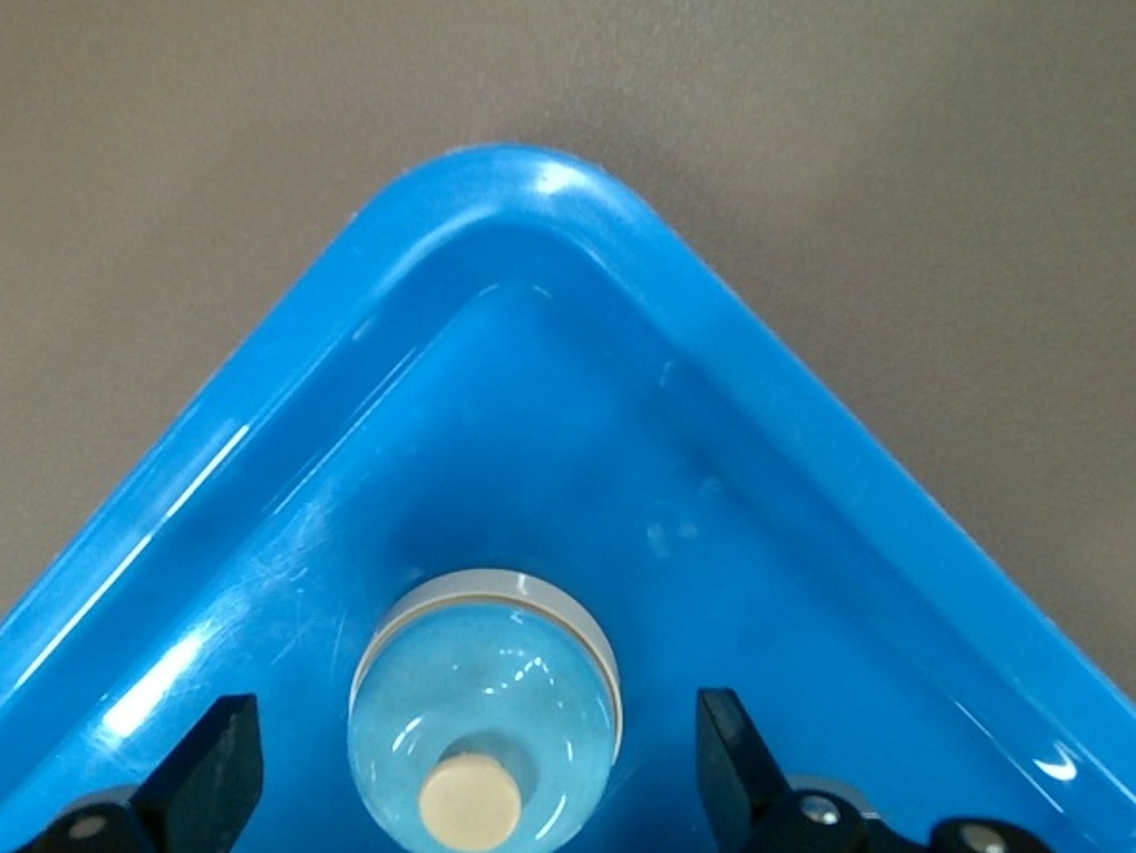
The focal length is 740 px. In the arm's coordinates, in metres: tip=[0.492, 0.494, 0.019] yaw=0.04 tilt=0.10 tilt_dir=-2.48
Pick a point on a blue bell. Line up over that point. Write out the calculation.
Blue bell: at (487, 708)
Going straight down, the gripper lands at: (479, 704)
Gap right in the picture ≈ 0.006 m
Gap up in the picture ≈ 0.017 m
Picture right, in the arm's axes = (cos(yaw), sin(yaw)) = (cos(0.04), sin(0.04)) = (0.999, 0.040)
Picture up, in the arm's axes = (-sin(yaw), cos(yaw)) = (-0.040, 0.999)
Move = gap right * picture right + gap up * picture up = 0.006 * (0.999, 0.040) + 0.017 * (-0.040, 0.999) = (0.005, 0.017) m
Goal = tip + move = (0.492, 0.494) + (0.005, 0.017) = (0.497, 0.511) m
Distance to move = sqrt(0.005^2 + 0.017^2) = 0.018 m
Lined up before moving (within 0.02 m)? 0.018 < 0.02, so yes
